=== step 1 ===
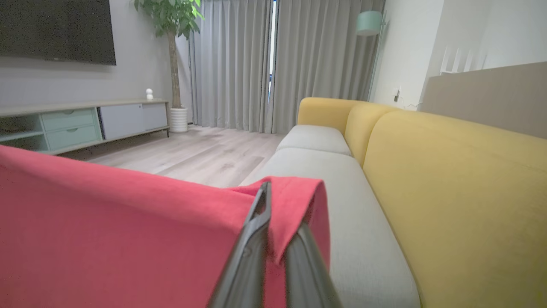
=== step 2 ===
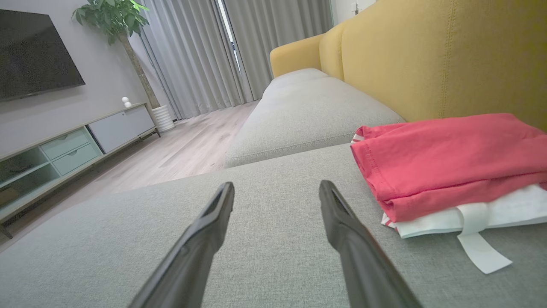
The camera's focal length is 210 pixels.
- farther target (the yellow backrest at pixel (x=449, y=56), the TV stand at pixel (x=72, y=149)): The TV stand.
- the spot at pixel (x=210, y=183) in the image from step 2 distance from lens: 0.41m.
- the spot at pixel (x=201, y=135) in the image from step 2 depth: 2.44m.
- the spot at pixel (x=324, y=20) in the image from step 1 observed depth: 2.99m.
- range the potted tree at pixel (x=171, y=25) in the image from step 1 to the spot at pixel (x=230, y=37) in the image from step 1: 0.93m.
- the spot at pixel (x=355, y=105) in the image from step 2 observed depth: 0.69m.
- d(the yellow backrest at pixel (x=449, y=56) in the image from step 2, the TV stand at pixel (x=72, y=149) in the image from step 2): 2.57m.
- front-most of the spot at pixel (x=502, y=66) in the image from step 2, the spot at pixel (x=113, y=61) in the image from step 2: The spot at pixel (x=502, y=66) in the image from step 2.
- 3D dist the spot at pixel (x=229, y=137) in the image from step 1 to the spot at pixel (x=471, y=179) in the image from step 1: 3.02m.
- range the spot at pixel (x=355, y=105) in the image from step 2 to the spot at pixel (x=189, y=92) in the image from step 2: 3.71m.
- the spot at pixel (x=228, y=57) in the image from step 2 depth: 3.41m.
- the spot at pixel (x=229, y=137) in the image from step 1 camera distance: 3.20m.
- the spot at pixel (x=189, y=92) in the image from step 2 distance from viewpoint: 3.73m.
